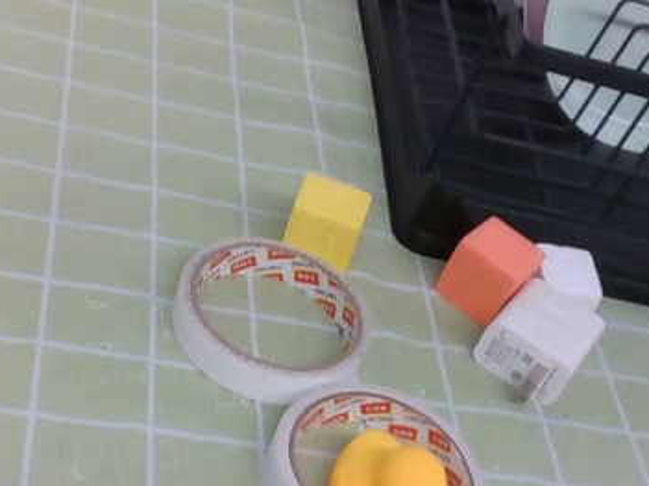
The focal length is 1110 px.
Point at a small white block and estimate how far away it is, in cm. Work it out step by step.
Location: (538, 340)
Endpoints: (500, 315), (578, 369)
Span in pixels = √((578 − 500)² + (369 − 315)²) = 95 px
Real span ≈ 4.5 cm
Depth = focal length × real span ÷ span in pixels = 1110 × 4.5 ÷ 95 = 52.6 cm
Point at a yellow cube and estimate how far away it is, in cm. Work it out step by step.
Location: (330, 211)
Endpoints: (315, 253), (340, 184)
Span in pixels = √((340 − 315)² + (253 − 184)²) = 73 px
Real span ≈ 3.7 cm
Depth = focal length × real span ÷ span in pixels = 1110 × 3.7 ÷ 73 = 56.3 cm
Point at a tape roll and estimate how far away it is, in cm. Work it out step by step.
Location: (272, 383)
Endpoints: (178, 286), (360, 359)
Span in pixels = √((360 − 178)² + (359 − 286)²) = 196 px
Real span ≈ 8.9 cm
Depth = focal length × real span ÷ span in pixels = 1110 × 8.9 ÷ 196 = 50.4 cm
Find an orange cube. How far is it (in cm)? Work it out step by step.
Location: (494, 261)
Endpoints: (460, 307), (517, 232)
Span in pixels = √((517 − 460)² + (307 − 232)²) = 94 px
Real span ≈ 4.9 cm
Depth = focal length × real span ÷ span in pixels = 1110 × 4.9 ÷ 94 = 57.9 cm
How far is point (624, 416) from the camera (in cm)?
57.0
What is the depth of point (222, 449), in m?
0.470
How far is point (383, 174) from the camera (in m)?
0.651
